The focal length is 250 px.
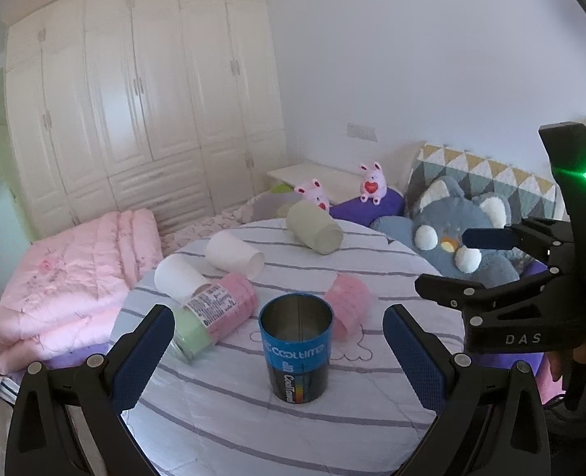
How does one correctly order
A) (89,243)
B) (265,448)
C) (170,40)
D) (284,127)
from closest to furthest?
1. (265,448)
2. (89,243)
3. (170,40)
4. (284,127)

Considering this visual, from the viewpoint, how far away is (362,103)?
52.12 inches

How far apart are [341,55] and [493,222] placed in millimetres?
1310

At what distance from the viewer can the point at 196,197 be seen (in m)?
1.959

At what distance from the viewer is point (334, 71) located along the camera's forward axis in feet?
4.553

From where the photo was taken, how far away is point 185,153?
1780 millimetres

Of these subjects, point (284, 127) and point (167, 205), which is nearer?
point (167, 205)

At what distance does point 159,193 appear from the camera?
177.9 cm

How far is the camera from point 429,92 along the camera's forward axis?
935 millimetres

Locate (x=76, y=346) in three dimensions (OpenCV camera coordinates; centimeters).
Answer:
(-75.7, 39.4, 58.7)

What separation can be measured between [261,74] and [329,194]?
4.334 feet

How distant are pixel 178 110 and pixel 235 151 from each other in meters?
0.602

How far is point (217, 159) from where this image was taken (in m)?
1.940

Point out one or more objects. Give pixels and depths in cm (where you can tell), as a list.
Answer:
- grey plush toy (459, 228)
- folded pink quilt (65, 284): 65.2 cm
- grey-green cup (313, 228): 45.5 cm
- round striped table (283, 431): 19.8 cm
- blue metal cup (297, 349): 18.4 cm
- pink cup (350, 306): 28.6 cm

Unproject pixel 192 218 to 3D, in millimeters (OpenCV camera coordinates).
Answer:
(-843, -161, 2008)

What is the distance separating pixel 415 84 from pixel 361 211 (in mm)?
748

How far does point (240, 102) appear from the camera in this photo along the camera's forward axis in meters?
1.844

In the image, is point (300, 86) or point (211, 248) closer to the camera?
point (211, 248)
